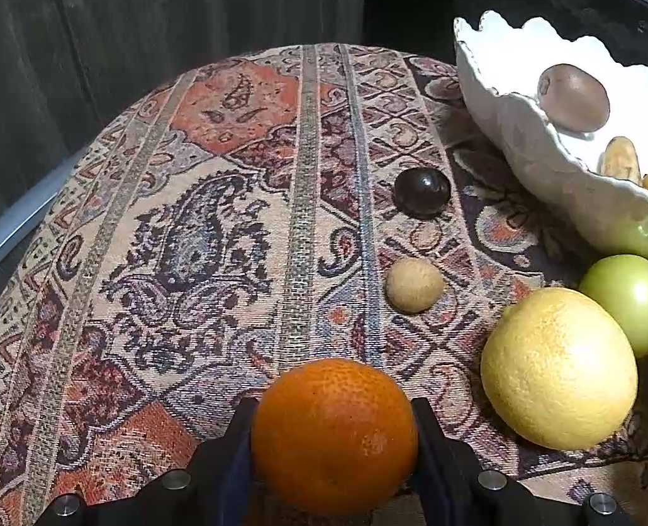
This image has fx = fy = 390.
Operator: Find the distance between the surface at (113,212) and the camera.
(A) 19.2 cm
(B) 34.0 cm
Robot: A
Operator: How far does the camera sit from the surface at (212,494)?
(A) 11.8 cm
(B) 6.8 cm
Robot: B
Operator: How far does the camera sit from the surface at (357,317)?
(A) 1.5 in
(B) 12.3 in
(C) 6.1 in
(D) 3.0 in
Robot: C
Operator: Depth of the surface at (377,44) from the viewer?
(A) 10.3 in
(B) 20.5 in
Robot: B
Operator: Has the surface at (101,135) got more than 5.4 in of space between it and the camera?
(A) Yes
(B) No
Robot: A
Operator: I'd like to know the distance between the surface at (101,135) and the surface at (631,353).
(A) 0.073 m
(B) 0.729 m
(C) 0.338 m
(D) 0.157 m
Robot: C
